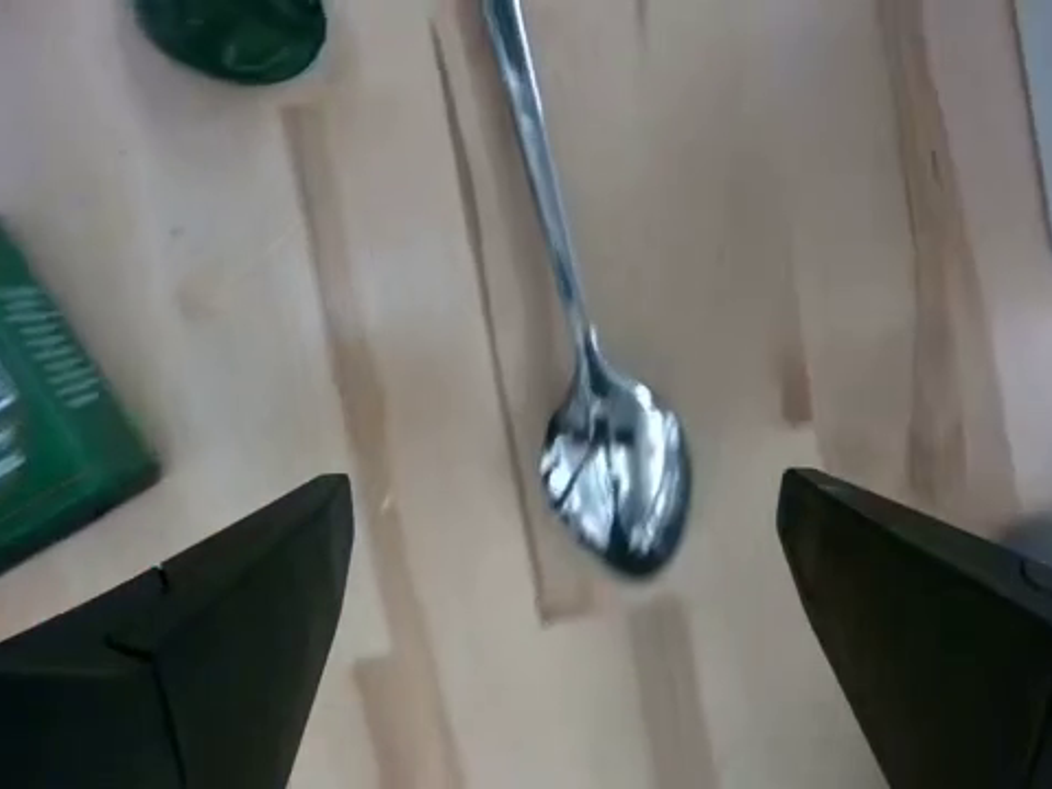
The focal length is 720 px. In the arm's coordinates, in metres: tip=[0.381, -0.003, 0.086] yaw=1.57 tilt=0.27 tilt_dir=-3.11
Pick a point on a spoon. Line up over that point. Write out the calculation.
Spoon: at (590, 417)
Going straight down, the gripper lands at: (557, 430)
Gap right in the image ≈ 0.009 m
Gap up in the image ≈ 0.004 m
Image right, in the arm's axes = (cos(yaw), sin(yaw)) = (cos(1.57), sin(1.57)) = (0.001, 1.000)
Image up, in the arm's axes = (-sin(yaw), cos(yaw)) = (-1.000, 0.001)
Move = gap right × image right + gap up × image up = 0.009 × (0.001, 1.000) + 0.004 × (-1.000, 0.001) = (-0.004, 0.009) m
Target = tip + move = (0.381, -0.003) + (-0.004, 0.009) = (0.377, 0.006) m
Length of the move = √((-0.004)² + 0.009²) = 0.010 m
Lined up before the move (within 0.02 m)? 0.010 < 0.02, so yes
